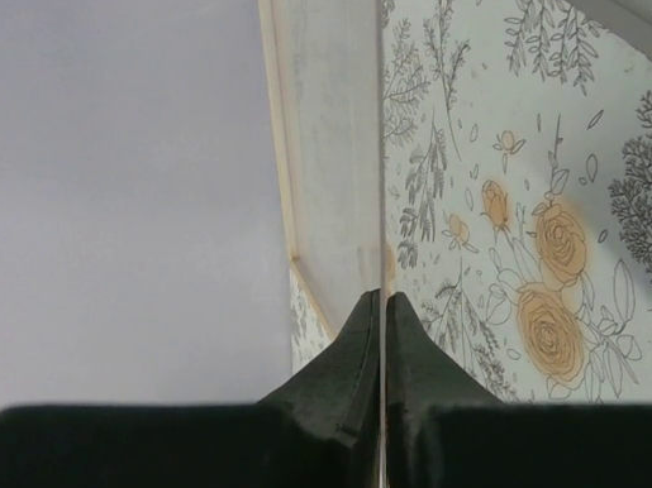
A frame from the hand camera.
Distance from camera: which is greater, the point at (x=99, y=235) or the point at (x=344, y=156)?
the point at (x=99, y=235)
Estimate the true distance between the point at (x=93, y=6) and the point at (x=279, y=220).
28.8cm
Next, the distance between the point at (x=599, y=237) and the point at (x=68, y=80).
42.6cm
